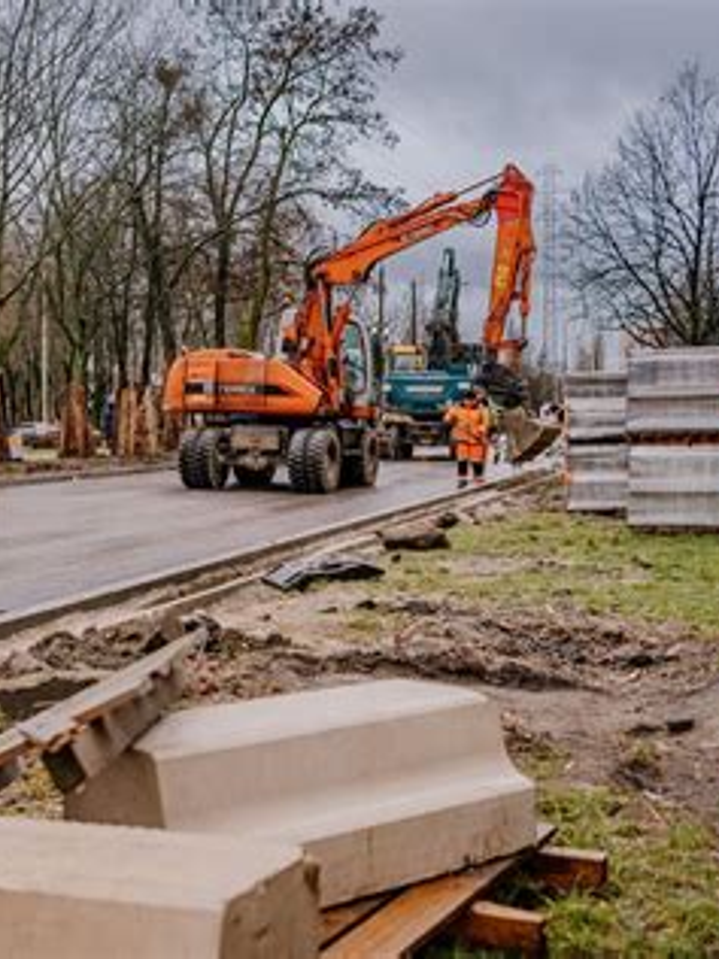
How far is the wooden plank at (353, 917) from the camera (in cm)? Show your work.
Endpoints: (321, 951), (389, 897)
Physical span ≈ 22.0 cm
Span in the image = √((389 - 321)² + (951 - 897)²) = 87 px
Focal length ≈ 1440 px
Depth = focal length · physical span / span in the image = 1440 · 22.0 / 87 = 364.1 cm
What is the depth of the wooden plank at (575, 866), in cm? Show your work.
Endpoints: (532, 868), (609, 868)
Physical span ≈ 22.4 cm
Span in the image = 609 - 532 = 77 px
Depth = focal length · physical span / span in the image = 1440 · 22.4 / 77 = 418.9 cm
